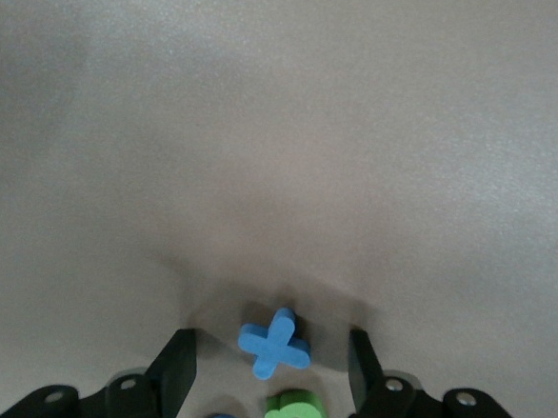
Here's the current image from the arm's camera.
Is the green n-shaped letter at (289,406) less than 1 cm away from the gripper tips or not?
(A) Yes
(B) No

B

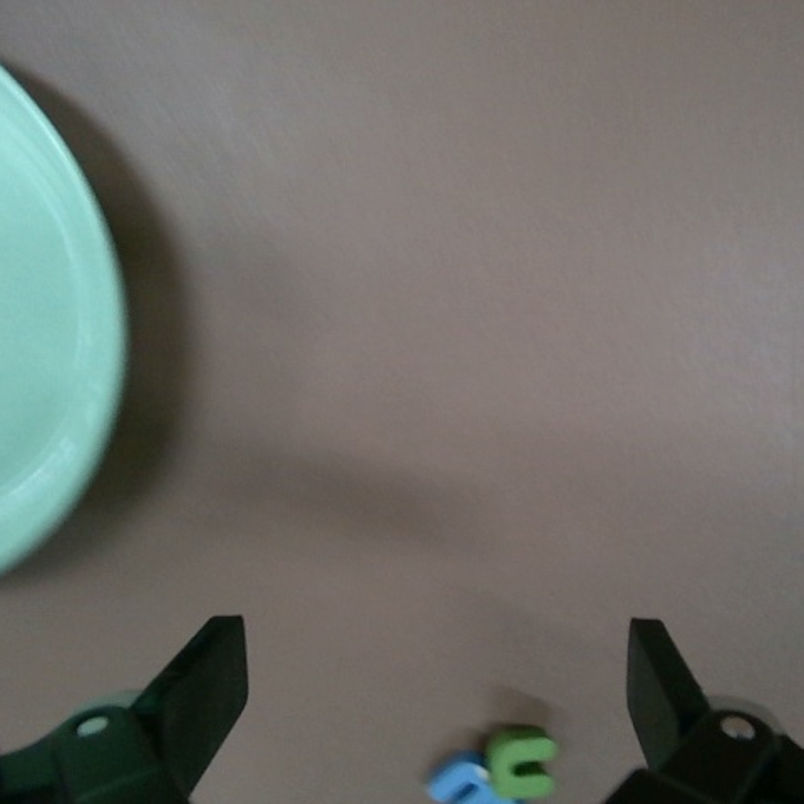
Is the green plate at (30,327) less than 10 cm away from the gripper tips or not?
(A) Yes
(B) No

B

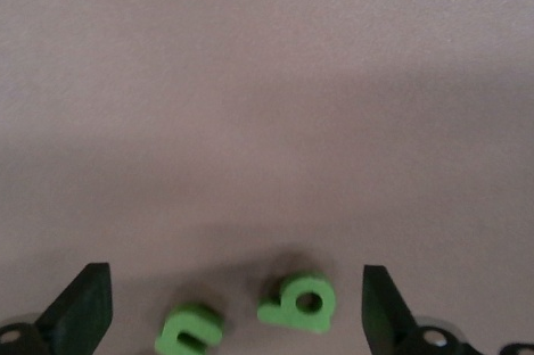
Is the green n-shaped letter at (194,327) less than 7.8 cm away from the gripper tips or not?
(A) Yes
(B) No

A

